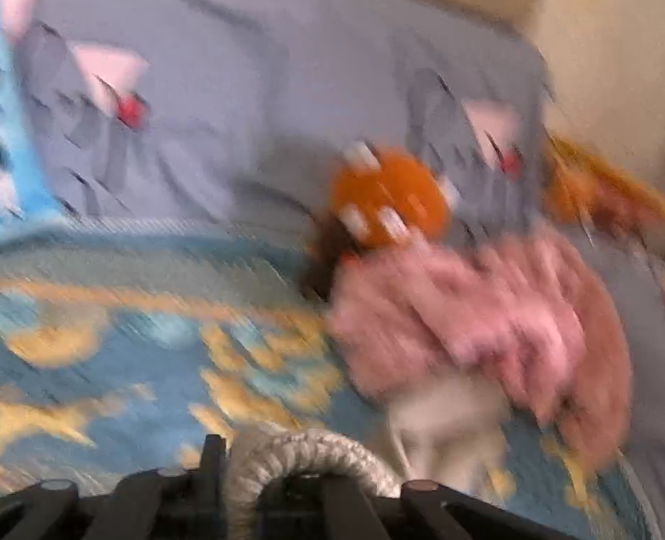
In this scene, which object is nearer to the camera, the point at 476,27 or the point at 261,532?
the point at 261,532

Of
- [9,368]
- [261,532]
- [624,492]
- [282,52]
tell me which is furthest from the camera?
[282,52]

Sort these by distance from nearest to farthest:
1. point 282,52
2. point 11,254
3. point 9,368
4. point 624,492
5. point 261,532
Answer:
point 261,532
point 9,368
point 624,492
point 11,254
point 282,52

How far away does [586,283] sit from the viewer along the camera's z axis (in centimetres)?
68.7

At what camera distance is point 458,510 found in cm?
8.4

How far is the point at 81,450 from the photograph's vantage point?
375 mm

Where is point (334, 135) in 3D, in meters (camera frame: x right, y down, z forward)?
(0.007, -0.205, 0.783)

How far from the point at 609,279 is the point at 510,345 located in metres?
0.290

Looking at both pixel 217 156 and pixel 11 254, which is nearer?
pixel 11 254

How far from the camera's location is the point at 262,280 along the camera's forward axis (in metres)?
0.713

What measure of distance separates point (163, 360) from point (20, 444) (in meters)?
0.179

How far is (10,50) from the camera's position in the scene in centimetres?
62.3

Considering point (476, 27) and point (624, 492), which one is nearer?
point (624, 492)

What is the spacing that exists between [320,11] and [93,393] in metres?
0.621

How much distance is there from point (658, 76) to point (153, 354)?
1.290 metres

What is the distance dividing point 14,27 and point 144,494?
2.557ft

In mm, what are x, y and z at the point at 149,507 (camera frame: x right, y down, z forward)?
(-30, 40, 77)

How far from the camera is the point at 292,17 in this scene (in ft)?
2.345

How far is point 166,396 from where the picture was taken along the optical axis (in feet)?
1.513

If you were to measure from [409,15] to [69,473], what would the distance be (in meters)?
0.785

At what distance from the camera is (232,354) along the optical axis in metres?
0.548

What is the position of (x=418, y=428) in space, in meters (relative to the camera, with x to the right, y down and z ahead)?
(0.082, 0.143, 0.463)

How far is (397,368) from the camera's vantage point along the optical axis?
0.548 meters
